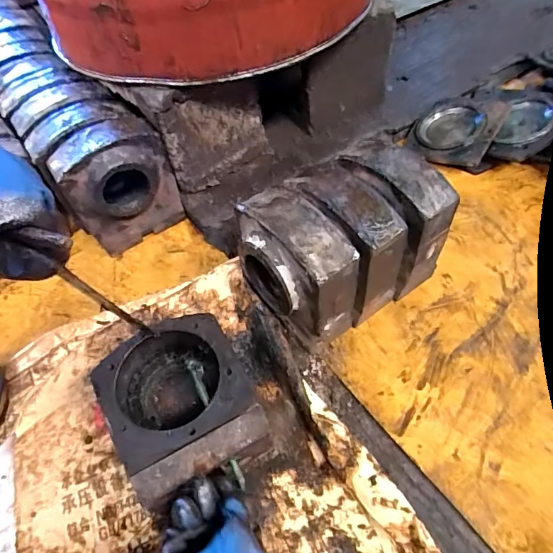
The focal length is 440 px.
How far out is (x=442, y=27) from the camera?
111.2cm

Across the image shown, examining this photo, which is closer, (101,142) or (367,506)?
(367,506)

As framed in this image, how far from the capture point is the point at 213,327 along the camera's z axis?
1.729 feet

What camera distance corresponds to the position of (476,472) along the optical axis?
48.7 cm

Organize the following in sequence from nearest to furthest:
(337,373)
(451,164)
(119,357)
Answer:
(119,357), (337,373), (451,164)

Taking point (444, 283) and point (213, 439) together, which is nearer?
point (213, 439)

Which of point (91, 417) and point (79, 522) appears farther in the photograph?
point (91, 417)

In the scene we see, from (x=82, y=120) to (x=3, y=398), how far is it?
15.51 inches

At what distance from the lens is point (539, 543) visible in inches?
17.53

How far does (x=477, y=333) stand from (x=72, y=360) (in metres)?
0.53

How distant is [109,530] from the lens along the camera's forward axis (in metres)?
0.47

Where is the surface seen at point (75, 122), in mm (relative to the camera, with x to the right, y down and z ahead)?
(-289, -222, 631)

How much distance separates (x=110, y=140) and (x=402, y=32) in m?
0.80

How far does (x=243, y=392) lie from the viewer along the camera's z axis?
47.9cm

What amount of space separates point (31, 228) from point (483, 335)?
1.774 feet

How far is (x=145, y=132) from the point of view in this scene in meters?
0.62

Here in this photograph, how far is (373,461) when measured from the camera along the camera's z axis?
468 millimetres

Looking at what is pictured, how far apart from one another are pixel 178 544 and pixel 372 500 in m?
0.20

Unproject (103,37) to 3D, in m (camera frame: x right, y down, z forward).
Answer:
(-0.229, -0.316, 0.580)

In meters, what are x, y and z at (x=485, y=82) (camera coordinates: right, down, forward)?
(0.445, -0.413, 0.936)

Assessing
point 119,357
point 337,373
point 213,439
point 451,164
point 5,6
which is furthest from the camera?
point 5,6

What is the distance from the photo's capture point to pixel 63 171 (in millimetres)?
588

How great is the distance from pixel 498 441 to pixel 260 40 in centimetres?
57.9
